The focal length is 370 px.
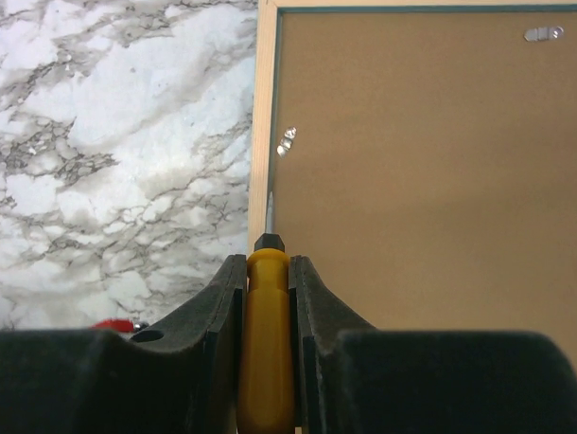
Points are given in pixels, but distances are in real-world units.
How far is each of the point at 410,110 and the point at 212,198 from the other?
177 mm

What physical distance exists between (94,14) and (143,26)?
4.9cm

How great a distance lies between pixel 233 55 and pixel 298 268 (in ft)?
0.785

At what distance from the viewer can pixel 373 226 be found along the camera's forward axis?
294 millimetres

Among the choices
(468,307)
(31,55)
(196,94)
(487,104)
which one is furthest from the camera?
(31,55)

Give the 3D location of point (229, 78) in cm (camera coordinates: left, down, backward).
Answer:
(4.9, -11.5, -30.5)

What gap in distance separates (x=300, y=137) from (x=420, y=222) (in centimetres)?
11.5

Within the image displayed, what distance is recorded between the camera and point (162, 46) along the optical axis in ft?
1.025

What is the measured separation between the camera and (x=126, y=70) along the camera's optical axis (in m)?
0.321

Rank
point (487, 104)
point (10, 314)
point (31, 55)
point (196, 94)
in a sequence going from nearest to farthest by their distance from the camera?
point (487, 104) < point (196, 94) < point (31, 55) < point (10, 314)

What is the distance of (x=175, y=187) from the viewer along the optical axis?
0.328m

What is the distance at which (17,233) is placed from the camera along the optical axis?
36.7 centimetres

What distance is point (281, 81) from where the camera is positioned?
0.968 feet

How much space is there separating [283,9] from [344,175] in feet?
0.440

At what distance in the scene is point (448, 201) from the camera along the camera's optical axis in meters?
0.281

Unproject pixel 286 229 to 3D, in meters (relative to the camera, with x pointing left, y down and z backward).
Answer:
(0.002, 0.010, -0.307)

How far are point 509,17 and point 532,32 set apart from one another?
19 mm

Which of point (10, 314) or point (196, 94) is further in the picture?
point (10, 314)

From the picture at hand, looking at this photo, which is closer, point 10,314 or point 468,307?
point 468,307

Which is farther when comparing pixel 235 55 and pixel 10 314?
pixel 10 314

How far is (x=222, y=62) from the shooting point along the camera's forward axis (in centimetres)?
30.4

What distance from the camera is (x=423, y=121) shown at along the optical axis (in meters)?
0.277

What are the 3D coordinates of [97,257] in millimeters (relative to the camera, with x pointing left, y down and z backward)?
(183, 39, -353)
